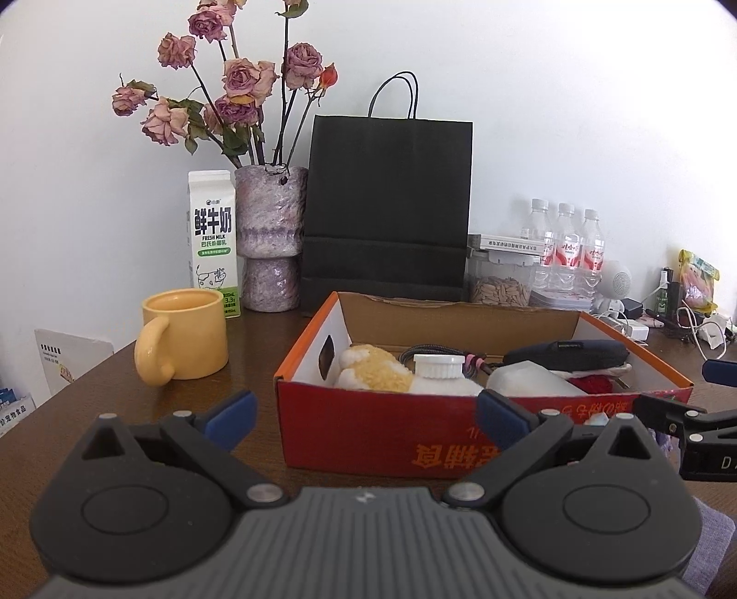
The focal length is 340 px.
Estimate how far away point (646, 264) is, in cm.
60.3
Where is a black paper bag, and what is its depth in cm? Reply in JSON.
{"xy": [387, 184], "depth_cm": 49.7}
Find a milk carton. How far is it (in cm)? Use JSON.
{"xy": [211, 217], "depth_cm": 45.9}
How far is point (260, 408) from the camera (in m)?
0.287
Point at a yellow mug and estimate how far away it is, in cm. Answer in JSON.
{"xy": [183, 340], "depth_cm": 30.3}
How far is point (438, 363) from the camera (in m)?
0.250
